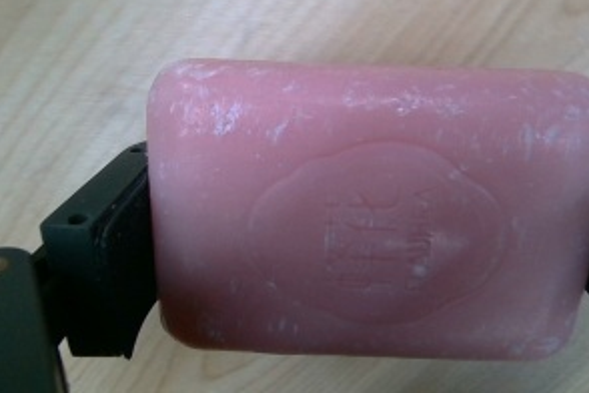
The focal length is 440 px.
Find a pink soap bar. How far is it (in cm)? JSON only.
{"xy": [377, 197], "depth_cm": 7.0}
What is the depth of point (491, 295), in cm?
7.5
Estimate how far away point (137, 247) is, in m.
0.076
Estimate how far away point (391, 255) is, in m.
0.073
